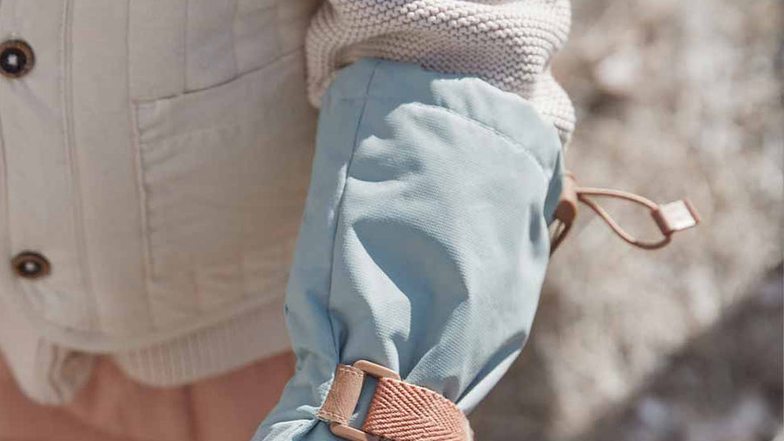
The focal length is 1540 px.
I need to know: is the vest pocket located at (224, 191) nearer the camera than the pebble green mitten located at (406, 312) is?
nope
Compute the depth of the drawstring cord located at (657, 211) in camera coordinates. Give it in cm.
54.5 centimeters
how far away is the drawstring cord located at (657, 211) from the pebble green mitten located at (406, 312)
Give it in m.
0.110 meters
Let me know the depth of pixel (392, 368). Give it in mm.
490 millimeters
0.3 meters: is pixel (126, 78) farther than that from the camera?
yep
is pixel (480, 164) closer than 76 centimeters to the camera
yep
